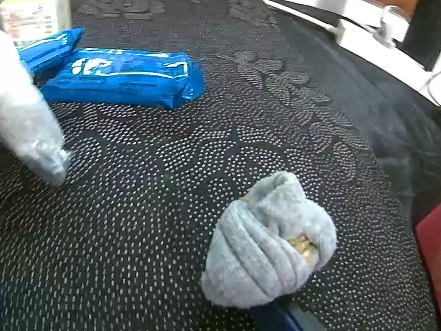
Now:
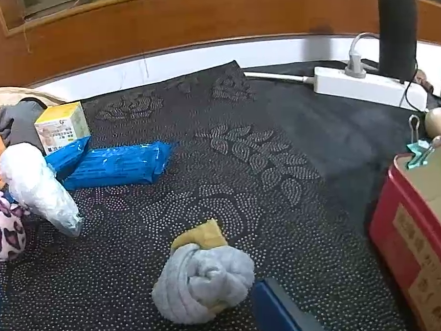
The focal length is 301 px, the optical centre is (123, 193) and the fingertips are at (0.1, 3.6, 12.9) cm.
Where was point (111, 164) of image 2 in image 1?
[116, 73]
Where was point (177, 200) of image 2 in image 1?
[210, 141]
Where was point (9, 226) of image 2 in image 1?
out of view
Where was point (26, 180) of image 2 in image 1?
out of view
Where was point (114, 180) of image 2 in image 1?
[116, 97]
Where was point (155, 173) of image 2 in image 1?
[181, 96]
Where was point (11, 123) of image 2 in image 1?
out of view
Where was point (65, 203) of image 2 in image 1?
[46, 129]
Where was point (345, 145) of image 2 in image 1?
[380, 117]
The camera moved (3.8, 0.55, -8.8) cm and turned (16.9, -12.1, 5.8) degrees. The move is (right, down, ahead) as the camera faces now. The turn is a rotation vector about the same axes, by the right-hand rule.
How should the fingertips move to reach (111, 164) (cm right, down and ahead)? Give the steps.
Same point in image 1: (116, 73)
Lens distortion: small
Corrected for the turn = (116, 73) rotated by (-16.9, 12.1, -5.8) degrees = (172, 165)
Parallax in x = 172 - 111 = 61 px
Pixels from centre = 172 - 123 = 49 px
Depth = (focal length * move right - pixels from centre * move ahead) / parallax = (301 * 3.8 - 49 * (-8.8)) / 61 = (1143.8 - (-431.2)) / 61 = 1575 / 61 = 25.8 cm
Right of the camera = (x - centre x) * depth / focal length = (111 - 123) * 25.8 / 301 = -1.0 cm
Down from the camera = (y - centre y) * depth / focal length = (164 - 193) * 25.8 / 301 = -2.5 cm
From the fingertips = (right, down, depth) - fingertips = (-1.0, -2.5, 25.8) - (0.1, 3.6, 12.9) = (-1.1, -6.1, 12.9) cm
Between the fingers? no
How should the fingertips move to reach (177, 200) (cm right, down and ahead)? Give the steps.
Same point in image 1: (210, 141)
Lens distortion: small
Corrected for the turn = (210, 141) rotated by (-16.9, 12.1, -5.8) degrees = (282, 217)
Parallax in x = 282 - 177 = 105 px
Pixels from centre = 282 - 123 = 159 px
Depth = (focal length * move right - pixels from centre * move ahead) / parallax = (301 * 3.8 - 159 * (-8.8)) / 105 = (1143.8 - (-1399.2)) / 105 = 2543 / 105 = 24.2 cm
Right of the camera = (x - centre x) * depth / focal length = (177 - 123) * 24.2 / 301 = 4.3 cm
Down from the camera = (y - centre y) * depth / focal length = (200 - 193) * 24.2 / 301 = 0.6 cm
From the fingertips = (right, down, depth) - fingertips = (4.3, 0.6, 24.2) - (0.1, 3.6, 12.9) = (4.2, -3.0, 11.3) cm
Between the fingers? no
